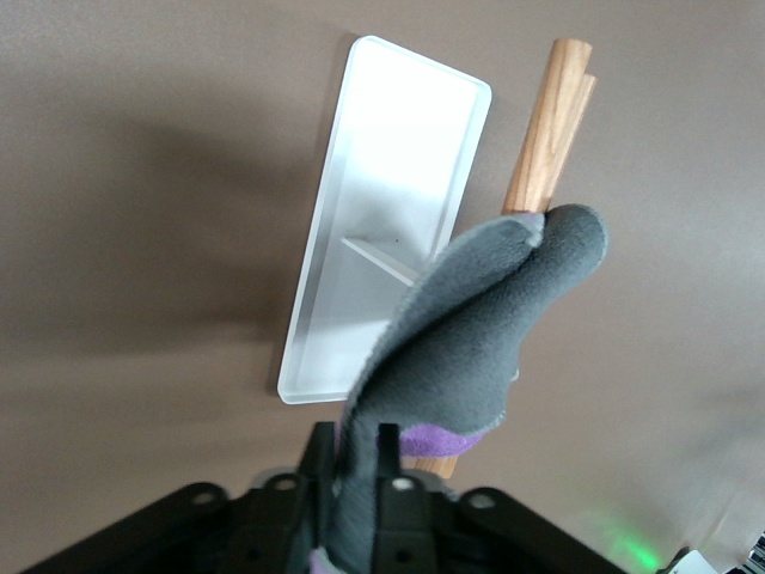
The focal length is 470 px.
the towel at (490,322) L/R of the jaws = Right.
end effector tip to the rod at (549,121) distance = 15.4 cm.
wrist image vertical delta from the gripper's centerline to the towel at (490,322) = Up by 5.1 cm.
